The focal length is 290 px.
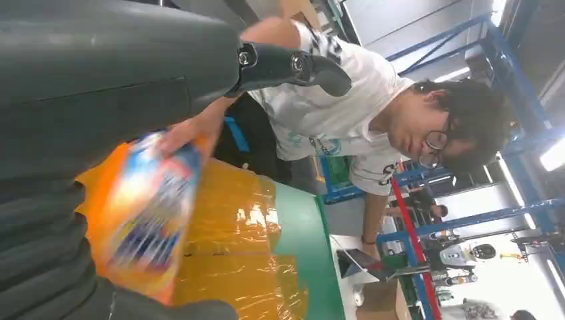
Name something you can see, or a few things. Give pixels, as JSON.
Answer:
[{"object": "blurred bottle", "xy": [147, 213]}]

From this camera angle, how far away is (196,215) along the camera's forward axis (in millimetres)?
376

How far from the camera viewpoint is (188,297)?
328 millimetres

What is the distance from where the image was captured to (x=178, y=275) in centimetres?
32.4
